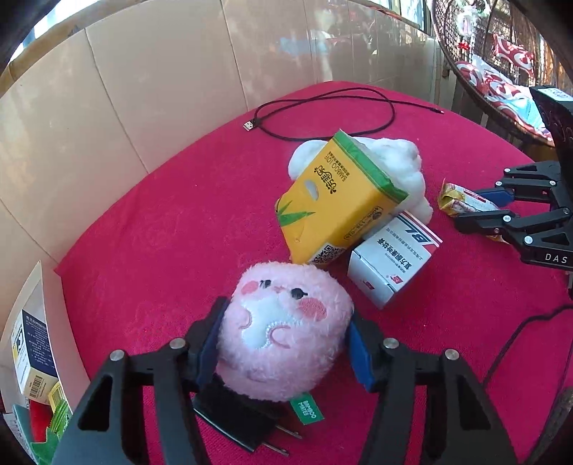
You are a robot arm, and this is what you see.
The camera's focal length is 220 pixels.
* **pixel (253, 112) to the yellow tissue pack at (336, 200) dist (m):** 0.30
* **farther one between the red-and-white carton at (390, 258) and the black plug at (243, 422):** red-and-white carton
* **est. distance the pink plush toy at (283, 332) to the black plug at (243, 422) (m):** 0.05
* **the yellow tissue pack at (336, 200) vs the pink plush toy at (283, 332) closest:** pink plush toy
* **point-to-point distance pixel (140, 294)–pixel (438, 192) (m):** 0.28
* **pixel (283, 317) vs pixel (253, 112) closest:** pixel (283, 317)
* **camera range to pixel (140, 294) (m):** 0.15
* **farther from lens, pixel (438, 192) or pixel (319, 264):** pixel (438, 192)
